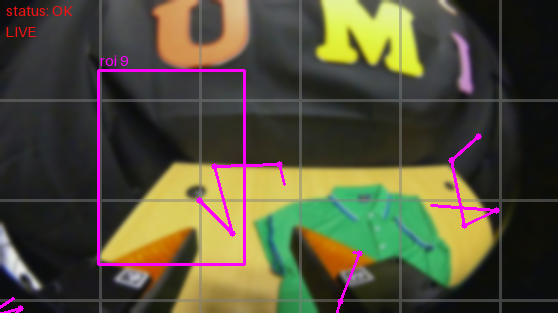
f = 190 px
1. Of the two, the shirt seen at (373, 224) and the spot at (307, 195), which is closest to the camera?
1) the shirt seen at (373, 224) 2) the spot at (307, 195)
1
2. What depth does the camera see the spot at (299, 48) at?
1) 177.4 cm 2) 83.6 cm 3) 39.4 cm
3
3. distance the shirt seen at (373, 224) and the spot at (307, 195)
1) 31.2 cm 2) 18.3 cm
2
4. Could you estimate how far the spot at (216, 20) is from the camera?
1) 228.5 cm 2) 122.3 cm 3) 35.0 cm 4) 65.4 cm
3
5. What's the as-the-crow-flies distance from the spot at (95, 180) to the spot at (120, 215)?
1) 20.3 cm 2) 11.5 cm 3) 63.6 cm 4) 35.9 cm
1
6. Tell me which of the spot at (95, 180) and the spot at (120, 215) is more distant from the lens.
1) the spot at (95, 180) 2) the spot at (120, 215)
2
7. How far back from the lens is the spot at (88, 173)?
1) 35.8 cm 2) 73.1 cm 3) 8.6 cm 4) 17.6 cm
1
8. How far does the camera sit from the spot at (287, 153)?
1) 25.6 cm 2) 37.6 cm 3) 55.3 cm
3
